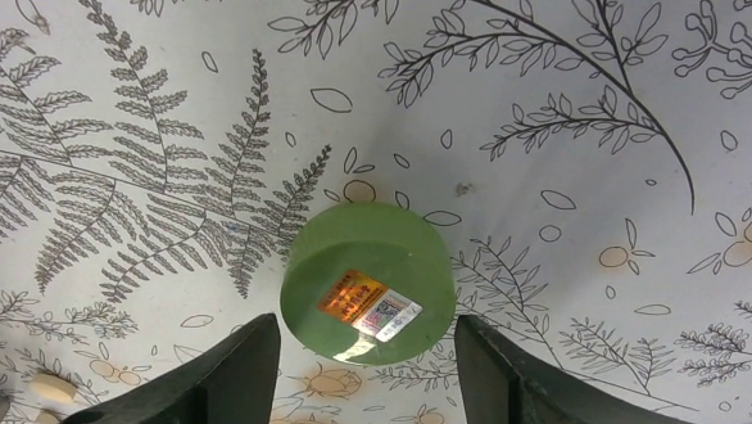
Is the separation between the green bottle and the tool tip below 7 mm? Yes or no? no
Give me the fingertip distance to the small beige pill seen at 49,386. (Unit: millimeters) 130
